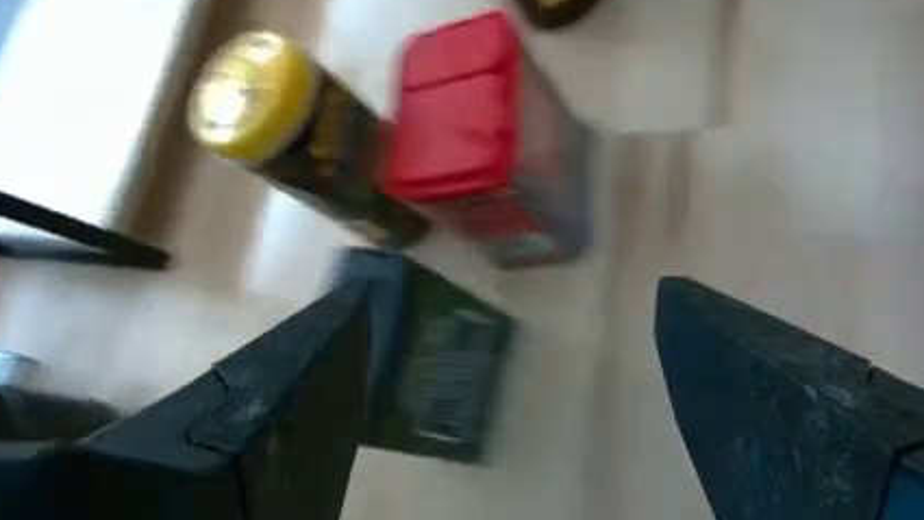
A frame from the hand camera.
Q1. State the distance between the gripper fingertips and the black tin @ x=444, y=364.
Options: 21.9 centimetres | 12.9 centimetres
A1. 12.9 centimetres

Q2. Figure out the distance from the fingertips to the red tin @ x=470, y=142.
Options: 5.5 centimetres | 11.6 centimetres | 8.0 centimetres | 16.8 centimetres
A2. 11.6 centimetres

